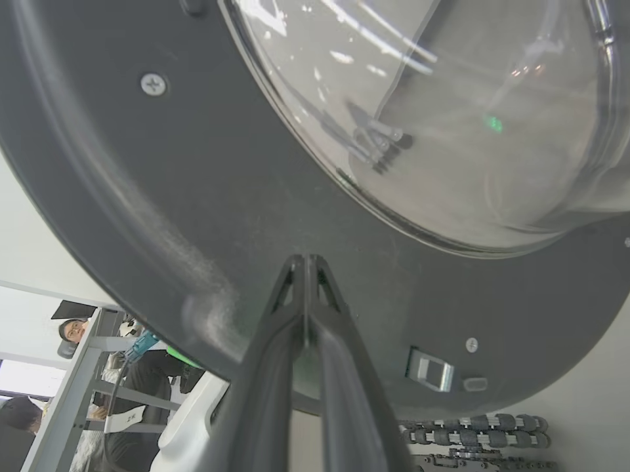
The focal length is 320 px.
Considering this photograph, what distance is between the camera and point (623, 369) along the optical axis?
1.408 feet

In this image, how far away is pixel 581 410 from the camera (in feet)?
1.48

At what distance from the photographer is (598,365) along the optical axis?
45.7 centimetres

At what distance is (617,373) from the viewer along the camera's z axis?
1.420 feet

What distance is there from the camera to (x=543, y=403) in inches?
19.63
